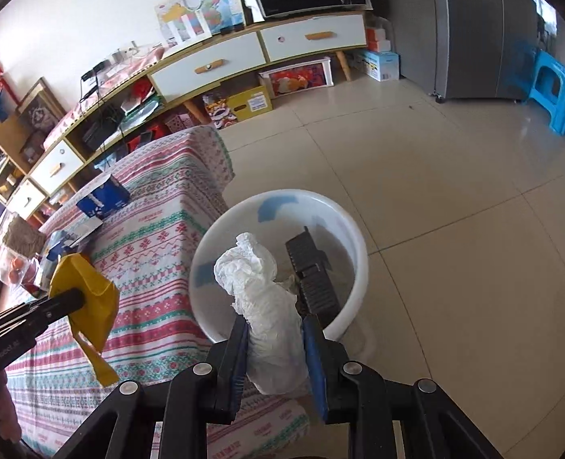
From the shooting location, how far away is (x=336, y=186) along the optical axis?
0.688 meters

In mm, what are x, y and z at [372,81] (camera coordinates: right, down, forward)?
(458, -770, 1052)

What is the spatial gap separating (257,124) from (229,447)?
1054 millimetres

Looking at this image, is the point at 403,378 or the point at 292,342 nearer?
the point at 292,342

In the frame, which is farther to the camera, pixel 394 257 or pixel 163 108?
pixel 163 108

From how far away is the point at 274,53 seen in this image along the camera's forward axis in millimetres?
881

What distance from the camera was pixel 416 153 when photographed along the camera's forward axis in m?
0.703

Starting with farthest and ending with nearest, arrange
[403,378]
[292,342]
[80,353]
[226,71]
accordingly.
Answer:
[226,71]
[403,378]
[80,353]
[292,342]

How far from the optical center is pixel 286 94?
1.099 meters

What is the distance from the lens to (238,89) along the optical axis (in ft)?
3.486

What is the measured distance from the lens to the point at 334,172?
2.369ft

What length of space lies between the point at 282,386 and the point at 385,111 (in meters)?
1.043

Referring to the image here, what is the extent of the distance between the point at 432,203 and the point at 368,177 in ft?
0.661

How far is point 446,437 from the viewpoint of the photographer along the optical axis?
0.041 m

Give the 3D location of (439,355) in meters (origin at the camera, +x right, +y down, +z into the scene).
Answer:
(0.325, 0.244, 0.383)

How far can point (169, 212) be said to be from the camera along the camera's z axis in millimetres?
314

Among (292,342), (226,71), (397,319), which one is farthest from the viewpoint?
(226,71)

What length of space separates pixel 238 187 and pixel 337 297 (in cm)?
59.9

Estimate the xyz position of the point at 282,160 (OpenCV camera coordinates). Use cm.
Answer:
(0.2, -23.1, 80.6)

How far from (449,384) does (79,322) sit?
593 millimetres

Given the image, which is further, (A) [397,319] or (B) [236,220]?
(A) [397,319]

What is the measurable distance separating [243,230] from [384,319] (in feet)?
1.148

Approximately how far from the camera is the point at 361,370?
0.071 metres
